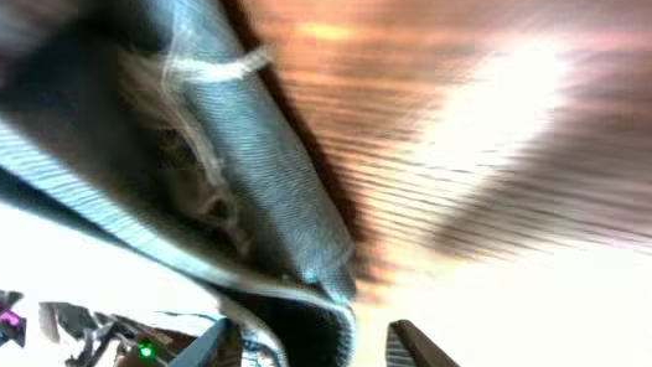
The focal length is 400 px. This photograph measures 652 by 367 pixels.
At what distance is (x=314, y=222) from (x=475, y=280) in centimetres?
4.2

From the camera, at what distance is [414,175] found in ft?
0.273

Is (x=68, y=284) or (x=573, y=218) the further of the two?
(x=68, y=284)

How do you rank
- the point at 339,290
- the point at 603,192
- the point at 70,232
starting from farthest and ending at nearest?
the point at 339,290 > the point at 70,232 > the point at 603,192

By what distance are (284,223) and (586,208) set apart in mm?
61

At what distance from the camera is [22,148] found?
0.240 ft

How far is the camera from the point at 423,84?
67 mm

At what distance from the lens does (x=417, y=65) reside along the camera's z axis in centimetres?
6.6

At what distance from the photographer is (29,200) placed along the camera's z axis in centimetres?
8.2

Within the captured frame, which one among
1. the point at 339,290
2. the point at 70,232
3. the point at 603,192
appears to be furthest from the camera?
the point at 339,290

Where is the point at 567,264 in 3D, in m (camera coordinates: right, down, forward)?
(0.047, 0.016, 0.080)

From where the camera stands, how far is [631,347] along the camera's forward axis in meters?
0.087

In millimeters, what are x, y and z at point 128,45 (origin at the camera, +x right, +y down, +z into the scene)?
(-40, -28, 80)

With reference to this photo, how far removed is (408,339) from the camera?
0.080 m

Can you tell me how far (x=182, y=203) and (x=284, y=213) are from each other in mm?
26

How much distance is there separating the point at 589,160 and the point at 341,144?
0.045 m

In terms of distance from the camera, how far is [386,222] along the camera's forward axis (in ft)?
0.326

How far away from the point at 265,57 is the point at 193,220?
0.149ft

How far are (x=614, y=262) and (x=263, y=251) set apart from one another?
7.5 cm

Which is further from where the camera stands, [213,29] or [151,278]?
[151,278]

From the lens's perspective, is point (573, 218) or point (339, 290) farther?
point (339, 290)

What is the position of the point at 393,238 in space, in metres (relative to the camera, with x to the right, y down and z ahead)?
(0.017, 0.014, 0.102)

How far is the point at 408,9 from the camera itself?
2.36 inches
